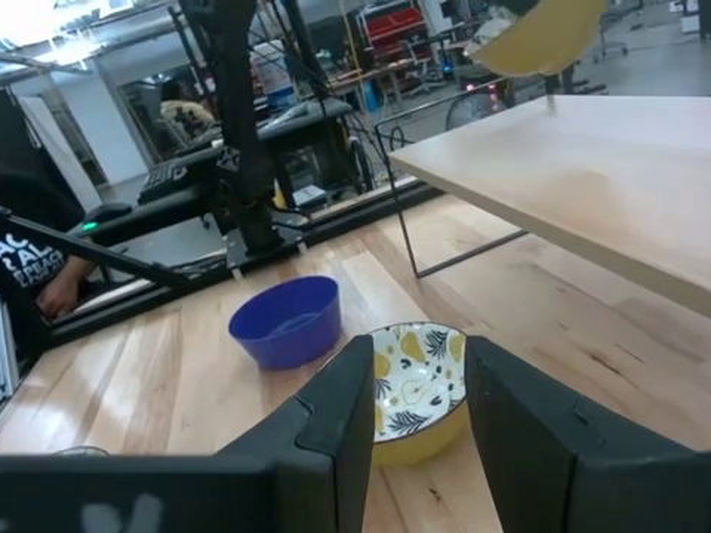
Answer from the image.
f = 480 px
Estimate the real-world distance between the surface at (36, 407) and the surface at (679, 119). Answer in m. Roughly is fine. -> 0.70 m
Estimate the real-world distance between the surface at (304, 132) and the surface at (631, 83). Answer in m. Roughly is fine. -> 3.46 m
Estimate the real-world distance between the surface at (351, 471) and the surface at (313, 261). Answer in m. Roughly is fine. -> 0.64 m
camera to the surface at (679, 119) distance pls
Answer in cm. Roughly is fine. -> 31 cm
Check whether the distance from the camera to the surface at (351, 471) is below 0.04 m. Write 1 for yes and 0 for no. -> 0
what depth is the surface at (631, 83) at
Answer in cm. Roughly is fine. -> 359 cm
